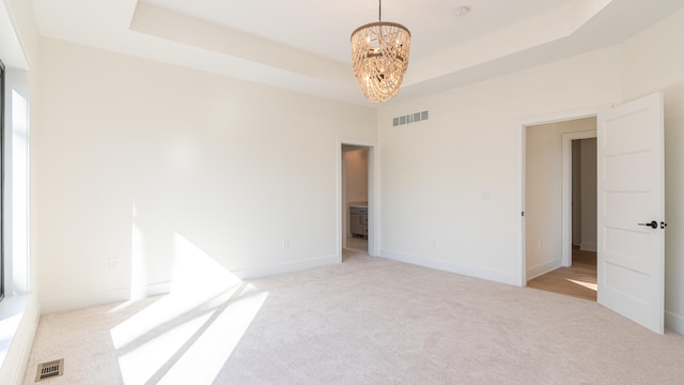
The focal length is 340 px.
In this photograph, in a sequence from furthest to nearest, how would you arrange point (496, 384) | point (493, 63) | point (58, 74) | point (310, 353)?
point (493, 63) > point (58, 74) > point (310, 353) > point (496, 384)

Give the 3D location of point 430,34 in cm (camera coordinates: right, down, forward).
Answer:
(105, -188, 400)

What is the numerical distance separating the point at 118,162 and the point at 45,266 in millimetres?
1231

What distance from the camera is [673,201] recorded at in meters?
3.04

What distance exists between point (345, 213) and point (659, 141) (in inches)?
247

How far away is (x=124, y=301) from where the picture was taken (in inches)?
146

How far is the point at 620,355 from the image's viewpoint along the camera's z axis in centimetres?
254

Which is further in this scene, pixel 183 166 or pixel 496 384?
pixel 183 166

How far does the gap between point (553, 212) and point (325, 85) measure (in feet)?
13.2

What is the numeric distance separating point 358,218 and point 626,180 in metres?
5.89

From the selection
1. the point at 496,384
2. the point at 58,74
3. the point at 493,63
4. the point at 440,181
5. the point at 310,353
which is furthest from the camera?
the point at 440,181

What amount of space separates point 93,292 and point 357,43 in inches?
144

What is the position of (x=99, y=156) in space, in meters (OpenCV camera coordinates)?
(-2.60, -0.38, 3.61)

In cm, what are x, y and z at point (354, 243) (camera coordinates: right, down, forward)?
(29, 119, 786)

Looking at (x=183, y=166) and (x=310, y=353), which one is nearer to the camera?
(x=310, y=353)

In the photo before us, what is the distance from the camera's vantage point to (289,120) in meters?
5.11

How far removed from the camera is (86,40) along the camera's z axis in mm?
3426

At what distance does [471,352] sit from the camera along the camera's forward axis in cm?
259

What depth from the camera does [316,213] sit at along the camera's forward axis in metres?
5.46

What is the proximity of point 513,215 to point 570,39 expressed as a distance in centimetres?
213

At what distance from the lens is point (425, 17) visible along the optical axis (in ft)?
11.8

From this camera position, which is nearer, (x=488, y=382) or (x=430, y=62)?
(x=488, y=382)

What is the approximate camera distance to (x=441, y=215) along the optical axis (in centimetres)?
529
